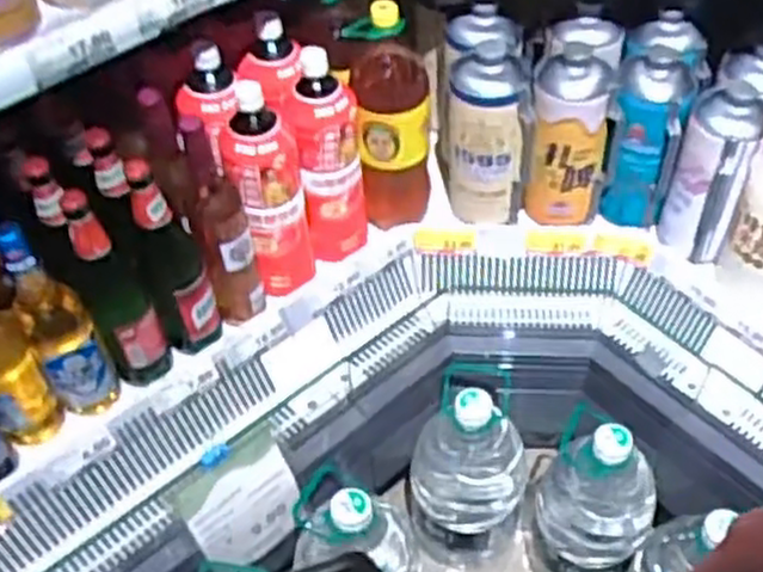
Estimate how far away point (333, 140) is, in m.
1.19
